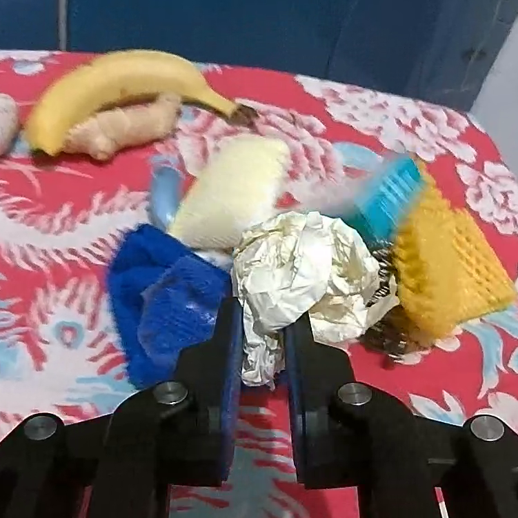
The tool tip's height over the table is 0.07 m.
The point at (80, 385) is 0.00 m above the table.
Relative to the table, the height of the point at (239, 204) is 0.04 m.
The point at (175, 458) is 0.10 m above the table.
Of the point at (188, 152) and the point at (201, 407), the point at (188, 152) is lower.
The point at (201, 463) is 0.10 m above the table.
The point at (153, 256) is 0.03 m above the table.
